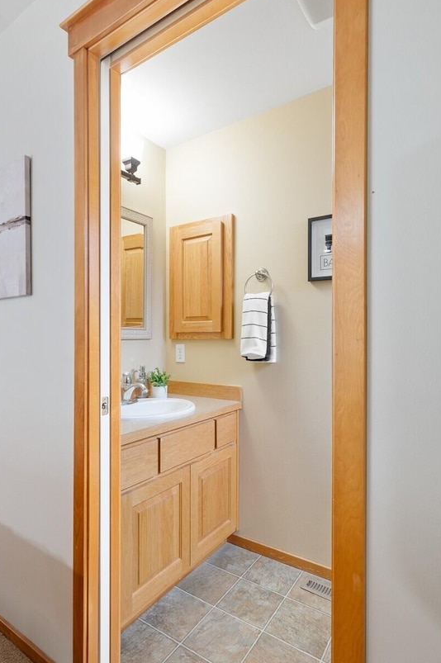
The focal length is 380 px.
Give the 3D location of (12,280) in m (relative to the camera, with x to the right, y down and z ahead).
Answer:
(-0.81, -0.20, 1.46)

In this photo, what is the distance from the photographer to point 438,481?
26.2 inches

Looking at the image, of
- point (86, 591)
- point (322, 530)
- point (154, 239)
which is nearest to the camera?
point (86, 591)

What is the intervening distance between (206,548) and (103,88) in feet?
6.85

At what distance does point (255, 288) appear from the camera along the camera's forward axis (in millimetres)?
2286

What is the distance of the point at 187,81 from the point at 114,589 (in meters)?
2.29

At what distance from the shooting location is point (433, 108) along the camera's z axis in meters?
0.69

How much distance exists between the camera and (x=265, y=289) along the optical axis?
7.39 feet

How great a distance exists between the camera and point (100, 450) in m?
1.27

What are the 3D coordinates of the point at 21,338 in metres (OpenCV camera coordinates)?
(-0.78, 0.03, 1.46)

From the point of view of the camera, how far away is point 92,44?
4.04 ft

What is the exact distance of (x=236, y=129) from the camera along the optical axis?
2.37 m

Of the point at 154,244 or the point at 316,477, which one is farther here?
the point at 154,244

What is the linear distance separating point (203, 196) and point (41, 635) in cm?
237

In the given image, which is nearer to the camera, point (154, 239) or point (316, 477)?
point (316, 477)

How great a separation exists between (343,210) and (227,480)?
179 cm

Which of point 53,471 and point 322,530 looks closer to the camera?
point 53,471

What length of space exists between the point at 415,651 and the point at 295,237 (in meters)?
1.84

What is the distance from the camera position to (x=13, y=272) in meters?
1.45

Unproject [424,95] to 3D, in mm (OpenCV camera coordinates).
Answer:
(358, -414, 702)

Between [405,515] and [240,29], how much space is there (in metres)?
1.87

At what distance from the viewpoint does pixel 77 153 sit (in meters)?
1.26

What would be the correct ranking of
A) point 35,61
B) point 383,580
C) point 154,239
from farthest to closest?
point 154,239 > point 35,61 > point 383,580
